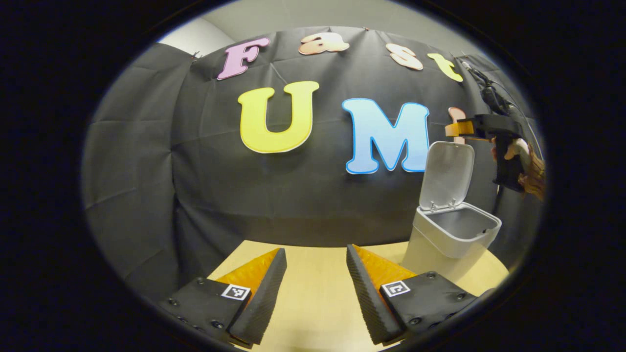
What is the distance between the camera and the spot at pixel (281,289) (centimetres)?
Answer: 38.8 centimetres
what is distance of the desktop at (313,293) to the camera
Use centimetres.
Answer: 37.3 centimetres
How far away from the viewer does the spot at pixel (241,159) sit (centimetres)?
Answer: 60.6 centimetres
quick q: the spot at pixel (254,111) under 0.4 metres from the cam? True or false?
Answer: false
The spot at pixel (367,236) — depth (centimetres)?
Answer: 62.8 centimetres
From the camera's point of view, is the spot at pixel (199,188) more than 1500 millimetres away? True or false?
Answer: false
